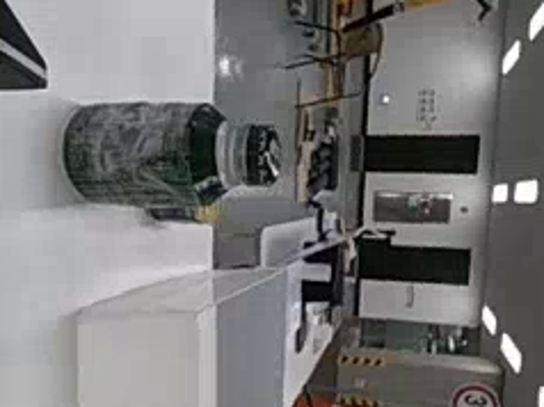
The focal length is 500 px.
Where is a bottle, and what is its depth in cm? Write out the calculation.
Position in the image: (156, 154)
Opposite edges: (65, 156), (280, 156)
Apparent size = 280 - 65 = 215 px
True size ≈ 13.5 cm
Distance = focal length * true size / apparent size = 500 * 13.5 / 215 = 31.4 cm
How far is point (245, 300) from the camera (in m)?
0.562
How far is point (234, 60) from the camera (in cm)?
317.0
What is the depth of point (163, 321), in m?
0.325
